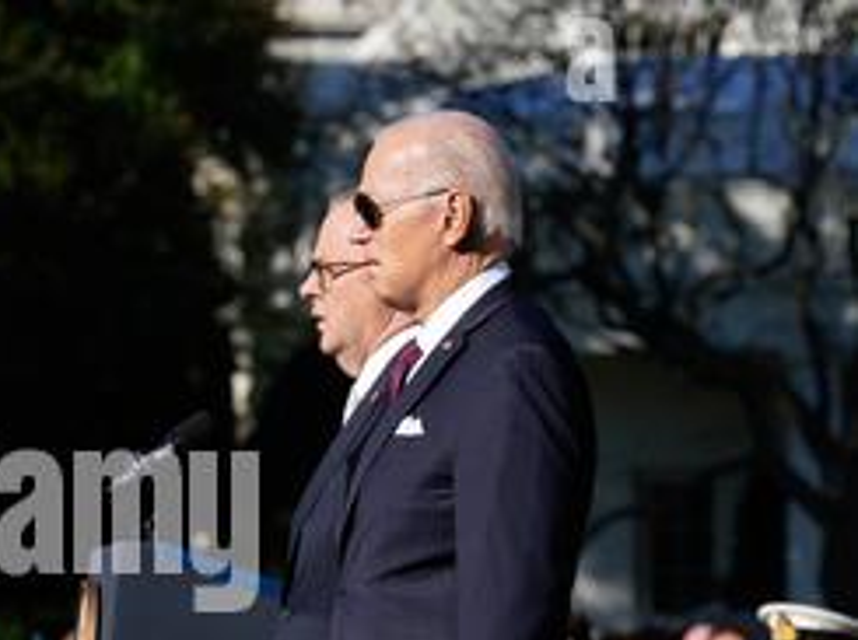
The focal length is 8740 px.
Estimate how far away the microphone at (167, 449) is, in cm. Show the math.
Edges: (110, 485), (212, 415)
True size parallel to the image plane: about 17.5 cm
Size in pixels = sqrt((212 - 110)^2 + (485 - 415)^2) = 124 px
Depth = focal length * true size / size in pixels = 8740 * 17.5 / 124 = 1233.5 cm
